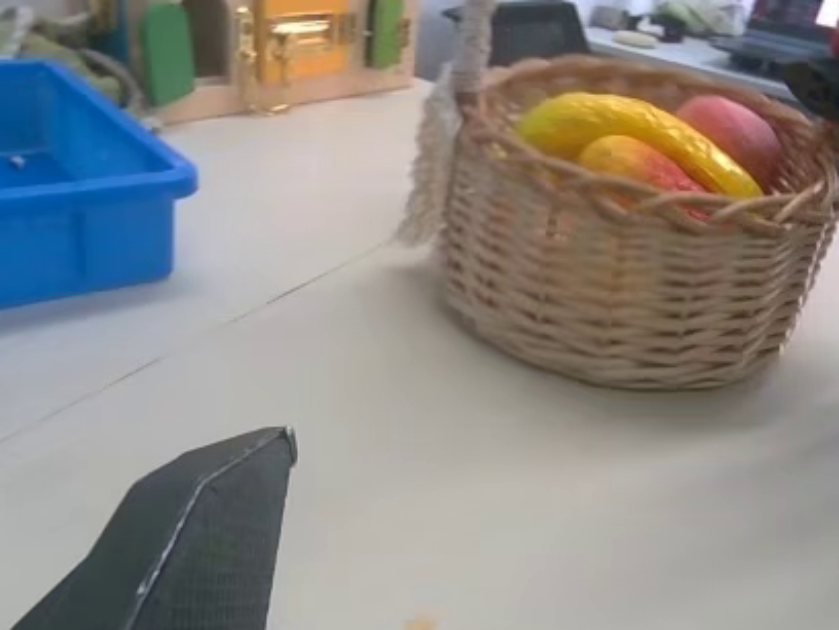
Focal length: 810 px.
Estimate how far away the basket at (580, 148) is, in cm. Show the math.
True size ≈ 19.0 cm
Edges: (431, 98), (834, 233)
Apparent size = √((834 - 431)² + (233 - 98)²) = 425 px
Depth = focal length · true size / apparent size = 810 · 19.0 / 425 = 36.2 cm
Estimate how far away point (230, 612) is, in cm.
7.7
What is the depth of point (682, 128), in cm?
37.9
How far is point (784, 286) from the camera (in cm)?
36.0
